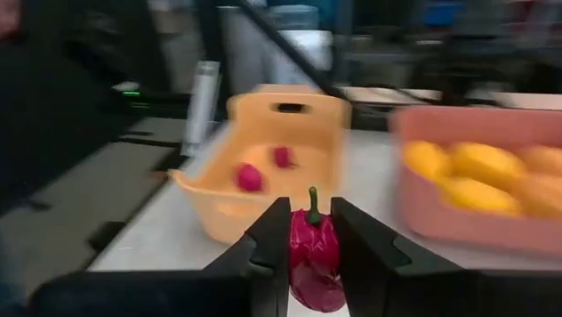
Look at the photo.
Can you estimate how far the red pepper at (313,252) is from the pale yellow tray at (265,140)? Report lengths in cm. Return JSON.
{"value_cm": 33.1}
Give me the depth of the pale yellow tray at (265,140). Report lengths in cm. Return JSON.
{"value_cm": 40.9}
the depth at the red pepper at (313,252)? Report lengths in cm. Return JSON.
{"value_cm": 8.3}
